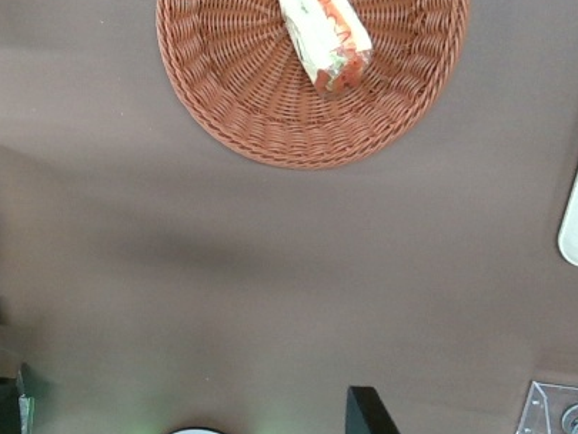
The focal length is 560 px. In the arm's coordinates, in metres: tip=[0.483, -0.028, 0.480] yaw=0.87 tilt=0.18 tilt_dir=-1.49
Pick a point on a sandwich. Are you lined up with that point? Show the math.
Sandwich: pixel (317, 13)
Going straight down, the gripper lands at: (267, 147)
Offset right in the picture: about 0.046 m
Offset up in the picture: about 0.127 m
Picture right, in the arm's axes = (cos(yaw), sin(yaw)) = (cos(0.87), sin(0.87)) = (0.645, 0.764)
Picture up, in the arm's axes = (-sin(yaw), cos(yaw)) = (-0.764, 0.645)
Move = offset right * picture right + offset up * picture up = 0.046 * (0.645, 0.764) + 0.127 * (-0.764, 0.645) = (-0.067, 0.117) m
Goal = tip + move = (0.483, -0.028) + (-0.067, 0.117) = (0.416, 0.089) m
Distance to move = sqrt((-0.067)^2 + 0.117^2) = 0.135 m
Lined up (within 0.02 m)? 0.135 >= 0.02, so no
